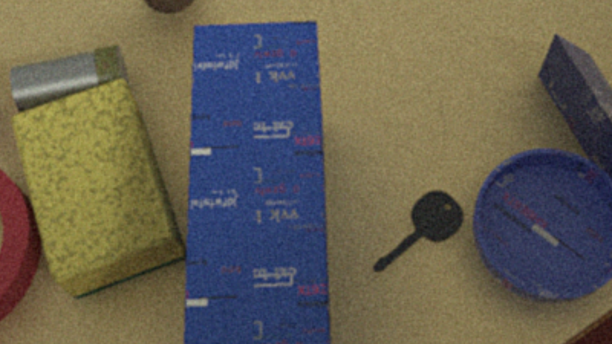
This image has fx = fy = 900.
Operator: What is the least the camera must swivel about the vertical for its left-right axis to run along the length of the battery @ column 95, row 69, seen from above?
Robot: roughly 12°
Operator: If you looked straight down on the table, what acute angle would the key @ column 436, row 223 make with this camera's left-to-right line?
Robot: roughly 40°
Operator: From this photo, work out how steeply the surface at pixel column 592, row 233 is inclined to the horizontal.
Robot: roughly 0°
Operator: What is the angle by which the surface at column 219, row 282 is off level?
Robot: roughly 0°
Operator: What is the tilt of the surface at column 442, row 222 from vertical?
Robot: roughly 90°
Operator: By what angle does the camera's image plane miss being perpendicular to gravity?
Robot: roughly 21°
